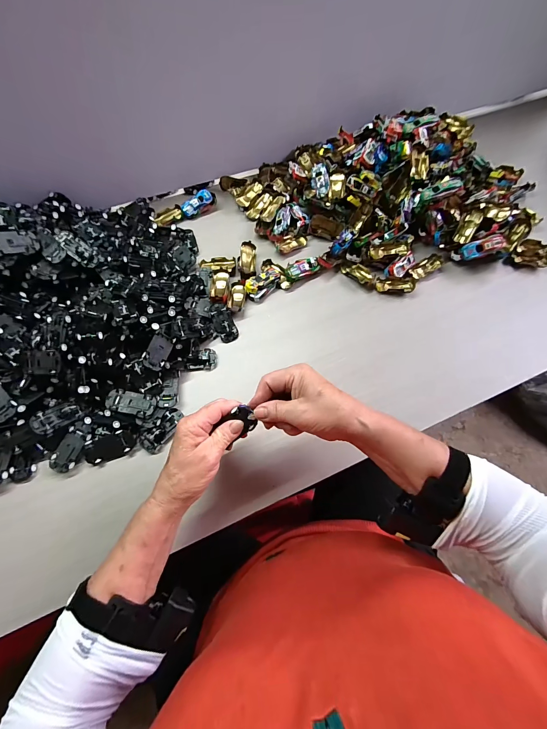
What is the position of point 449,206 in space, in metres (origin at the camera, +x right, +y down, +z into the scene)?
(0.307, -0.276, 0.530)

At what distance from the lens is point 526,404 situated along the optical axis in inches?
43.32

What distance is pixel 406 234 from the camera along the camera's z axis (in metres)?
0.539

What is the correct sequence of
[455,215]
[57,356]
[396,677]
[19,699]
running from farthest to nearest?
1. [455,215]
2. [57,356]
3. [19,699]
4. [396,677]

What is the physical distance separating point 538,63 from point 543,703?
3.661 ft

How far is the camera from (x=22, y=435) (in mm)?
387

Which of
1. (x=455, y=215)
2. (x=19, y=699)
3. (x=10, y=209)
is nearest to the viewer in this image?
(x=19, y=699)

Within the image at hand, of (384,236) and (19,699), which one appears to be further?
(384,236)

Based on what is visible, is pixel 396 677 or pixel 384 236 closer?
pixel 396 677

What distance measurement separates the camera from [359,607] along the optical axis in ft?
0.716

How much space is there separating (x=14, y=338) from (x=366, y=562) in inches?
19.96

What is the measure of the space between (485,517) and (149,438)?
385 millimetres

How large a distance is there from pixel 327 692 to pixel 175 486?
19.0 centimetres

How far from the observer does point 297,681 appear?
18.9 cm

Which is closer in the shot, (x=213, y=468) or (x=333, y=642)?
(x=333, y=642)

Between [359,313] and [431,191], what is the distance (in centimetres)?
22.7

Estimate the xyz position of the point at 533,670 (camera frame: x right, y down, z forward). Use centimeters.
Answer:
(13.9, 16.3, 16.2)

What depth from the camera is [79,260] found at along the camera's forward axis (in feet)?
1.516

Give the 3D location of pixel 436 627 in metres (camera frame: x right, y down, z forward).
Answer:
(0.101, 0.163, 0.189)

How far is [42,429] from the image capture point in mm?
389

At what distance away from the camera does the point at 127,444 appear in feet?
1.329

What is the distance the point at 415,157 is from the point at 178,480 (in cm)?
60.4

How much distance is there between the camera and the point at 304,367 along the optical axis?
12.60 inches
